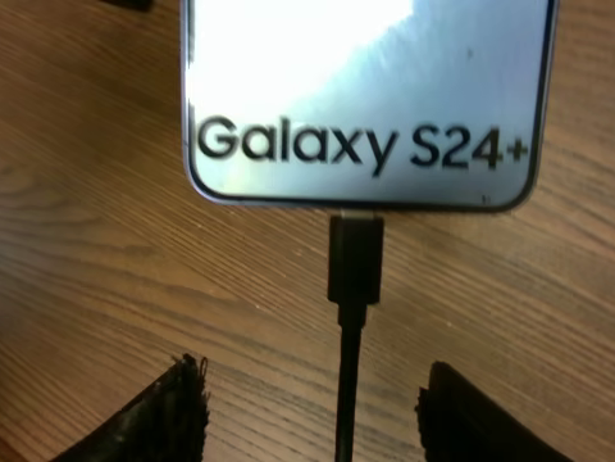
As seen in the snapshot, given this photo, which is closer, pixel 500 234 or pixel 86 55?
pixel 500 234

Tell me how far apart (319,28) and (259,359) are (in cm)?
21.1

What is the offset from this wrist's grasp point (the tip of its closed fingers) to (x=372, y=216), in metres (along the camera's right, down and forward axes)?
(0.011, -0.038, -0.004)

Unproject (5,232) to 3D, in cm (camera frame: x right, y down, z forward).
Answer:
(-22.7, 0.1, 31.9)

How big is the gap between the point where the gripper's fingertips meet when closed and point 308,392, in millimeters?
160

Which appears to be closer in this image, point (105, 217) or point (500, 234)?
point (500, 234)

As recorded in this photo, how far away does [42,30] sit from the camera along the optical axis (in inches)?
12.40

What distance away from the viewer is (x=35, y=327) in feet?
1.010

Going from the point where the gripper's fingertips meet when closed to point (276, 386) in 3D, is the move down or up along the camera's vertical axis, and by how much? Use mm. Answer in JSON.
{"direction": "down", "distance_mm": 59}

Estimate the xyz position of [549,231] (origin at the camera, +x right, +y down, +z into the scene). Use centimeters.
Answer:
(12.4, 0.0, 20.7)

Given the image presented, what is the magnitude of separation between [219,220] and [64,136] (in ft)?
0.463

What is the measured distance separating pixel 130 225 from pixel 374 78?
0.245 meters

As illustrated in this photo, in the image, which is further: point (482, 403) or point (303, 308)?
point (303, 308)

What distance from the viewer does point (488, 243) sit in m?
0.216

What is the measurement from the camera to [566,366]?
0.203 m

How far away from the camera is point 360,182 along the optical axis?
8.5 cm

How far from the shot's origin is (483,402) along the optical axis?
0.233ft

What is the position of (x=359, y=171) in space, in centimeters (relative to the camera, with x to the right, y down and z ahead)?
(1.1, -1.2, 8.5)

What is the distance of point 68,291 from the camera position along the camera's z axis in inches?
11.80

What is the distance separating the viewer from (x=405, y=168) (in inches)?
3.31

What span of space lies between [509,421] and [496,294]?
0.164m

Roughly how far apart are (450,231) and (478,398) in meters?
0.159

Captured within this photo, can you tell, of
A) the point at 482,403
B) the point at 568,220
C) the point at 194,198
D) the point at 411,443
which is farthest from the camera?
the point at 194,198

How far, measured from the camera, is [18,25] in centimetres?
32.2

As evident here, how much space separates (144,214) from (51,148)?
0.314 ft

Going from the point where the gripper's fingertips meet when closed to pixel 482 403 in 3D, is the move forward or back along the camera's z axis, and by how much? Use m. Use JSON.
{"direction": "back", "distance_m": 0.024}

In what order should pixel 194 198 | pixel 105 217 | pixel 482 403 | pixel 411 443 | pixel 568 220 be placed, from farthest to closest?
pixel 105 217 → pixel 194 198 → pixel 411 443 → pixel 568 220 → pixel 482 403
